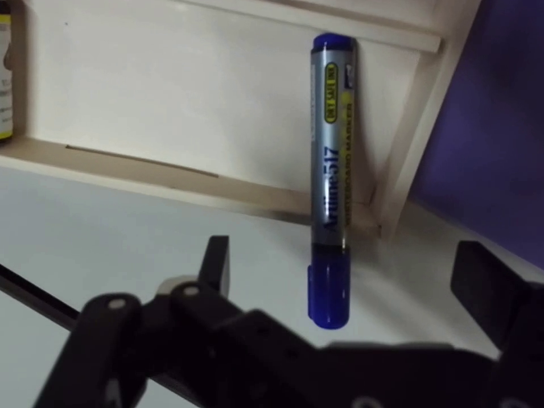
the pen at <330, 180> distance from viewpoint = 17.7 centimetres
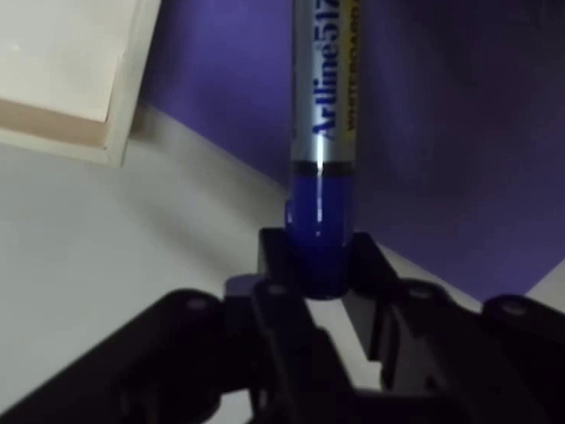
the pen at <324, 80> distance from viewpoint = 14.8 centimetres
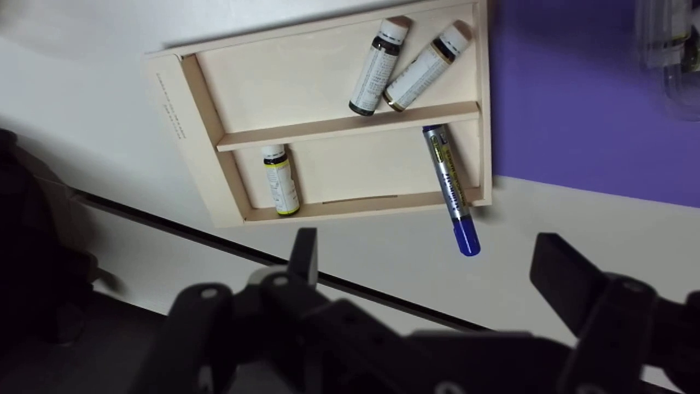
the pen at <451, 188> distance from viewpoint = 35.4 centimetres
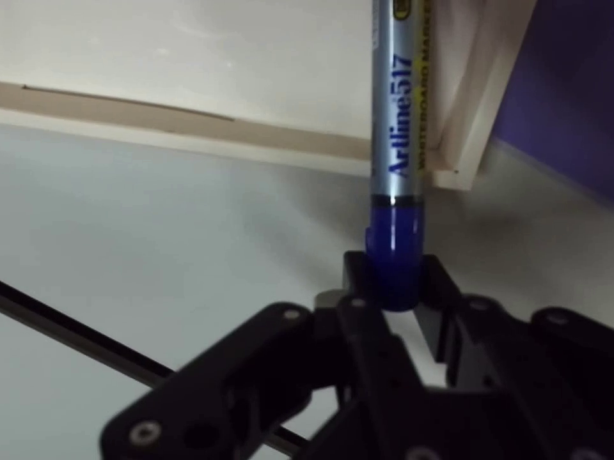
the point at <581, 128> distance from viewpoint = 18.3 centimetres
